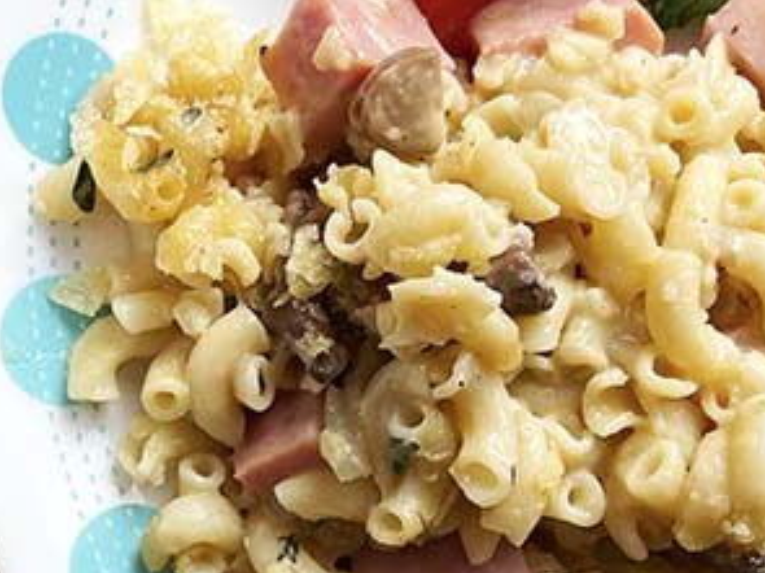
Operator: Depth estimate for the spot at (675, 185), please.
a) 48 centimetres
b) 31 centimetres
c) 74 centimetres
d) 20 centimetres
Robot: a
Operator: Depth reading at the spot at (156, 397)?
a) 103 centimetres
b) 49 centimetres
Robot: b
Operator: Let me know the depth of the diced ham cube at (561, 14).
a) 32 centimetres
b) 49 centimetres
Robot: b
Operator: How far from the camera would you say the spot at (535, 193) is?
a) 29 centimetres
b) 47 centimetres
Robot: b
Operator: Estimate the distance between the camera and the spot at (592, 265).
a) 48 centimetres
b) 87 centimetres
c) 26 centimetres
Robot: a
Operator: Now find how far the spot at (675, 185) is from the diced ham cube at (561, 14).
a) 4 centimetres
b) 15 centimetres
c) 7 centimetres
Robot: a
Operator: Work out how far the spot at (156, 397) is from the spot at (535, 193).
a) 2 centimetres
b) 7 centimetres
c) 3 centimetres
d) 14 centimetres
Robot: b
